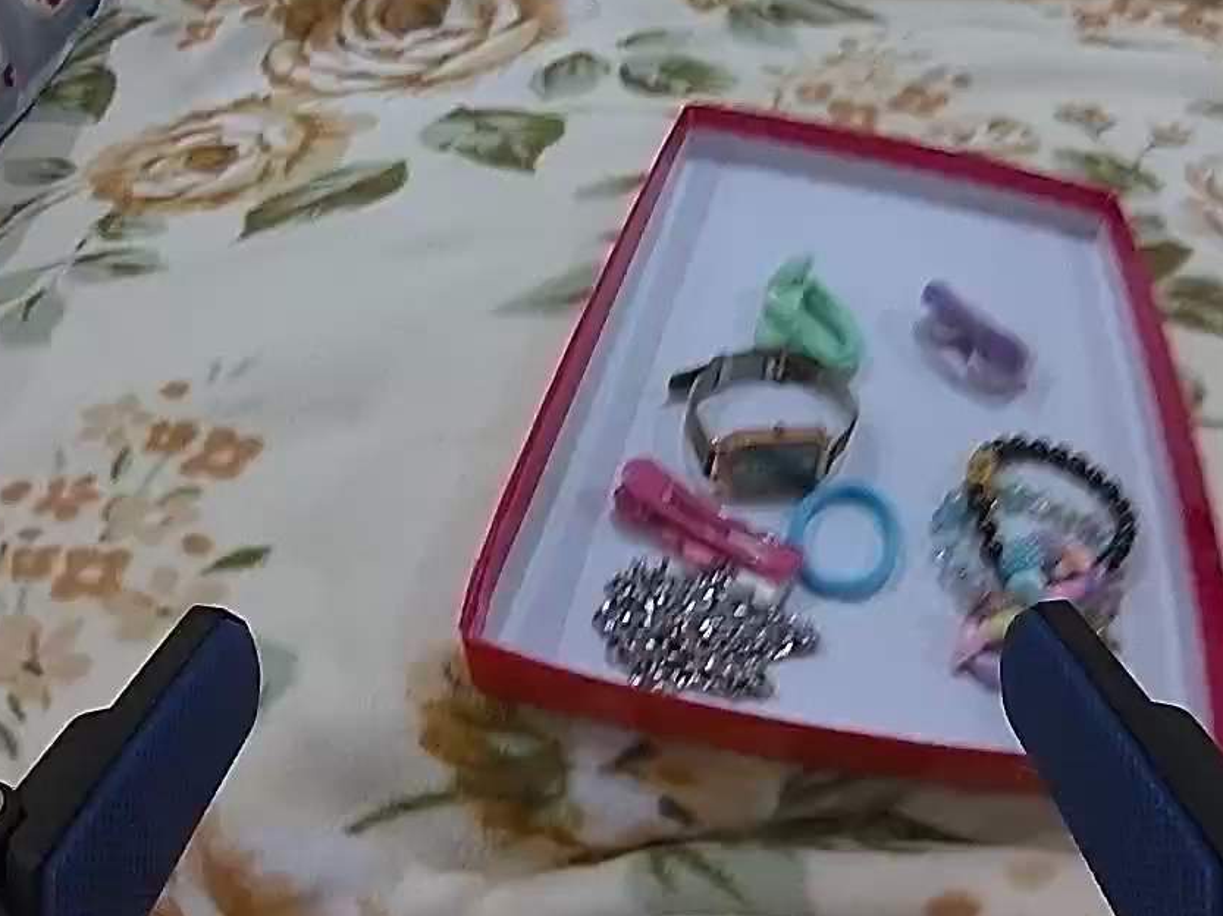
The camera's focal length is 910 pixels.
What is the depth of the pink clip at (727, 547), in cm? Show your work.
True size ≈ 5.6 cm
Endpoints: (619, 482), (786, 583)
Apparent size = √((786 - 619)² + (583 - 482)²) = 195 px
Distance = focal length × true size / apparent size = 910 × 5.6 / 195 = 26.1 cm
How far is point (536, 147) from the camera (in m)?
0.46
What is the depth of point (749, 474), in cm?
27.3
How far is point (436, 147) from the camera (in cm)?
46.8
